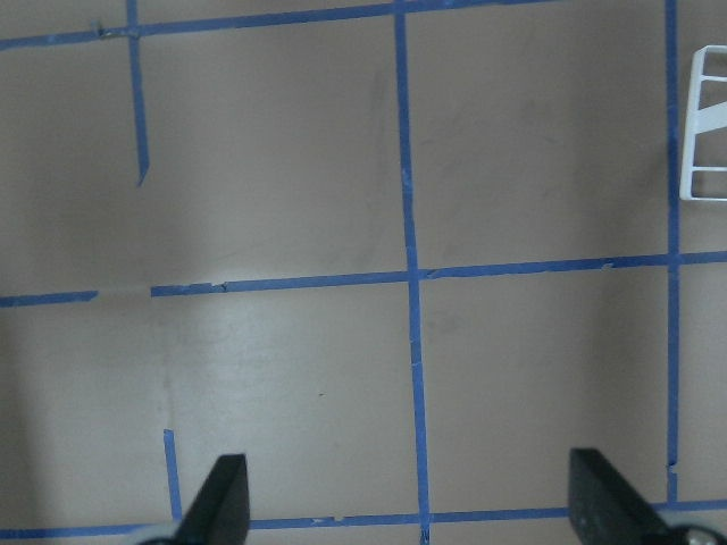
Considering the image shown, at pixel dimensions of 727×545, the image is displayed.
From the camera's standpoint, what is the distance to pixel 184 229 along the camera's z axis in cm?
49.5

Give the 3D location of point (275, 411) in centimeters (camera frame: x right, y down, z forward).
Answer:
(-9.2, 13.9, 51.0)

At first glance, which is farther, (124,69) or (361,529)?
(361,529)

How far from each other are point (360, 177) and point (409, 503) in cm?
31.9

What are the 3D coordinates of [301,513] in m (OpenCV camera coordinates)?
(-0.068, 0.242, 0.519)

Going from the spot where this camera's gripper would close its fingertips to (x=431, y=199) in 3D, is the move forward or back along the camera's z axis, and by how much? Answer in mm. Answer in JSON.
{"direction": "forward", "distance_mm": 324}

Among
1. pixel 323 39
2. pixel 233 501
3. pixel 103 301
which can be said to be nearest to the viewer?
pixel 233 501

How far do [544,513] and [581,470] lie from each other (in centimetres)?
43.3

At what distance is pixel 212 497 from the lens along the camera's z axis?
0.120m

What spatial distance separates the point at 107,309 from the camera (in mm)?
506

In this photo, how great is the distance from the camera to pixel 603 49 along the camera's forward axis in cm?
46.5

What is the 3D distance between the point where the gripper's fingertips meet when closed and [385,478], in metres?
0.381

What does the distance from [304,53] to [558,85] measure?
0.229 metres

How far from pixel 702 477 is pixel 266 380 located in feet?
1.407

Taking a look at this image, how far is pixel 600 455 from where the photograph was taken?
0.138 meters

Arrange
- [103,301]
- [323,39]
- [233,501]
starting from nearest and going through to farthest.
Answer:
[233,501] < [323,39] < [103,301]

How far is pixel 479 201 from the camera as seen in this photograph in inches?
18.99

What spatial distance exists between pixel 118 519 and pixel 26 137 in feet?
1.262

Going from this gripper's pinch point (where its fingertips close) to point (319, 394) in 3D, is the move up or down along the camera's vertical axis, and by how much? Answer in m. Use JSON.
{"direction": "down", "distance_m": 0.061}

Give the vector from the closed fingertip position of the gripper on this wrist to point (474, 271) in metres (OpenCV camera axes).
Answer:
(0.086, -0.057, 0.329)

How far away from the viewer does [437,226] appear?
486mm

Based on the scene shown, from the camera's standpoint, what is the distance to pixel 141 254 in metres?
0.499

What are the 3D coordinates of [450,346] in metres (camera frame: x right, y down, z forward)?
(0.076, 0.074, 0.497)

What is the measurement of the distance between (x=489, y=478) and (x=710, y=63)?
1.413ft

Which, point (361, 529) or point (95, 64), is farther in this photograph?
point (361, 529)

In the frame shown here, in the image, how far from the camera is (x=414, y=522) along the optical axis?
1.695ft
